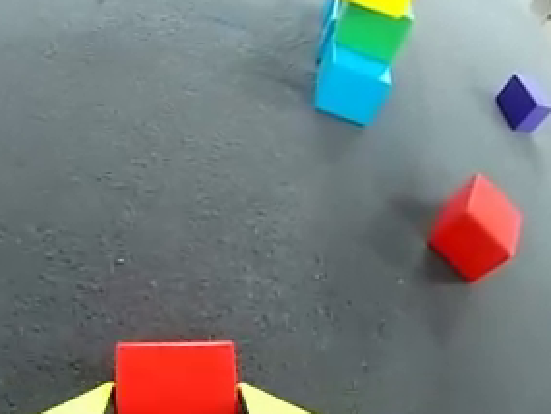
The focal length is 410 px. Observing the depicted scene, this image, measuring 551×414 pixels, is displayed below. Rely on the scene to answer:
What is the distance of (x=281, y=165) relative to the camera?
0.576 feet

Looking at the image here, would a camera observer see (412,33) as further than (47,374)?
Yes

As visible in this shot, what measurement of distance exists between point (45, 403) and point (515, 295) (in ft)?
0.71

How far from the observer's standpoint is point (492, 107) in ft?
0.89

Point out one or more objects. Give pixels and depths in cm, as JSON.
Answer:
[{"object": "held red cube", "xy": [178, 399], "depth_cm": 8.9}]

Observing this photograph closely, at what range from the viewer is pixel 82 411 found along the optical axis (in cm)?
7.5

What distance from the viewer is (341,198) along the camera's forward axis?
0.18 meters

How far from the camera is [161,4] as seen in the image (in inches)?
8.55

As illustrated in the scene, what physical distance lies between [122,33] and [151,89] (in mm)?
49

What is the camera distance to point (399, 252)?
17.1cm

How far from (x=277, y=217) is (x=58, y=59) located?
132 mm

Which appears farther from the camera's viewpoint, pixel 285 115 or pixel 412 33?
pixel 412 33

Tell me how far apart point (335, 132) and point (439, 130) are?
78mm

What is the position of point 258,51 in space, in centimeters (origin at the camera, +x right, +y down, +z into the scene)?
(-0.6, -8.6, 21.4)

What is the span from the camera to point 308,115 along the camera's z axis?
0.20 meters

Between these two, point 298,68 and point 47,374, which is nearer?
point 47,374

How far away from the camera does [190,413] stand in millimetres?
88

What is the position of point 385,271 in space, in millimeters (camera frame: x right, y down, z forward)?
(47, 26, 164)
